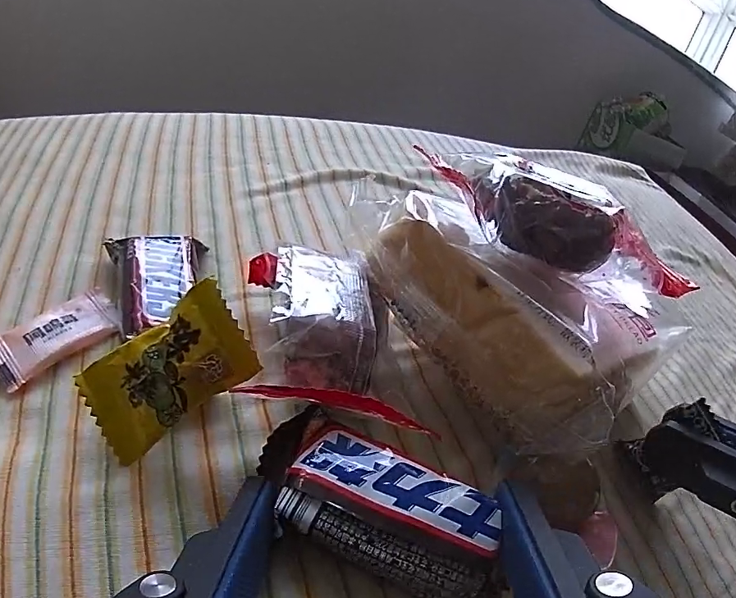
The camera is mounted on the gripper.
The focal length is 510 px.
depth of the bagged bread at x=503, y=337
Approx. 124 mm.

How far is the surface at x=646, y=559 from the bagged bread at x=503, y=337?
Approx. 93 mm.

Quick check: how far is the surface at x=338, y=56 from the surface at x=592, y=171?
Approx. 439 mm.

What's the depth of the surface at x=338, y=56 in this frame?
Approx. 686 mm.

